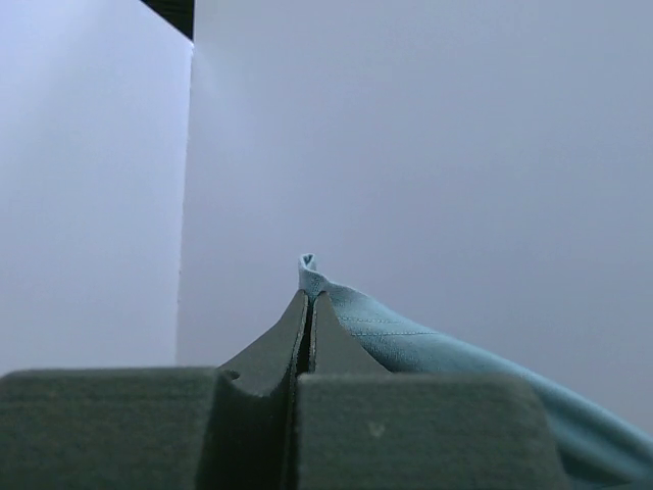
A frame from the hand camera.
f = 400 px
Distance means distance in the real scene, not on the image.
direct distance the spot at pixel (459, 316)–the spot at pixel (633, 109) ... 0.27 m
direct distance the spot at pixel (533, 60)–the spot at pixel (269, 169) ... 0.34 m
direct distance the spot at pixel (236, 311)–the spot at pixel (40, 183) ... 0.28 m
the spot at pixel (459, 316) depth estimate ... 0.45 m
